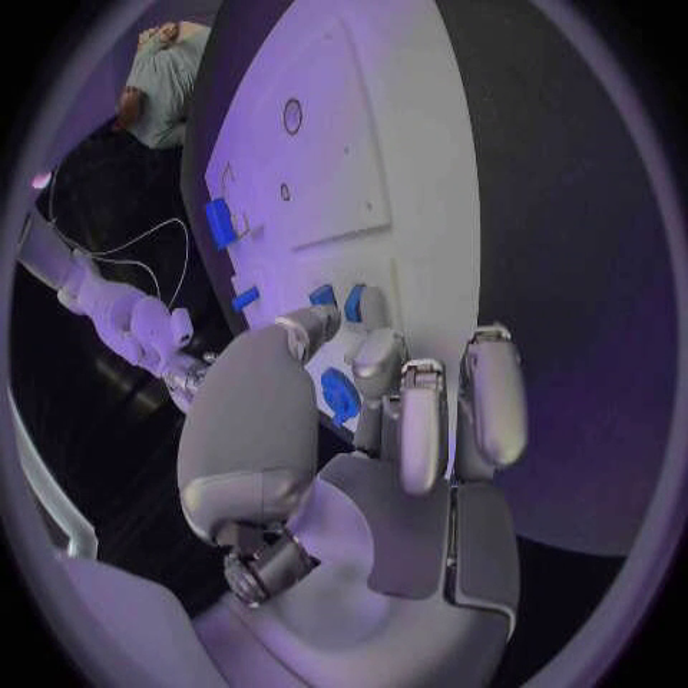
Which is nearer to us in this shot, the spot at pixel <248, 224> or the spot at pixel <416, 300>?
=> the spot at pixel <416, 300>
Would the small blue peg @ <338, 396> be more than 4 inches from the camera in this shot?
=> yes
Distance from the spot at pixel <492, 221> to the small blue peg @ <338, 396>?
=> 7.9 inches
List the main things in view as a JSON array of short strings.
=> ["robot hand", "robot arm", "white board", "blue parts", "white cable", "person"]
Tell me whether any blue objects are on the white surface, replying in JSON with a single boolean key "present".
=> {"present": true}
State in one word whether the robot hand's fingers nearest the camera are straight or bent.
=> Bent
